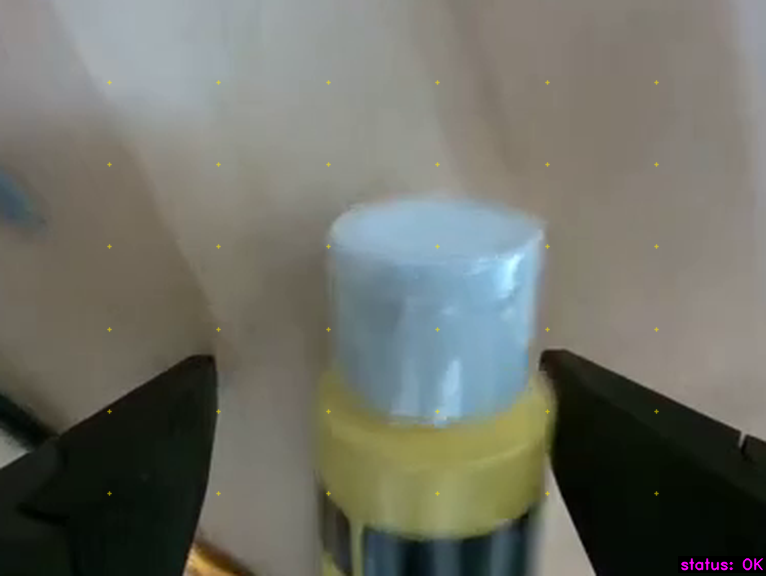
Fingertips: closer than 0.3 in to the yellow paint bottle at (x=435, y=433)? No.
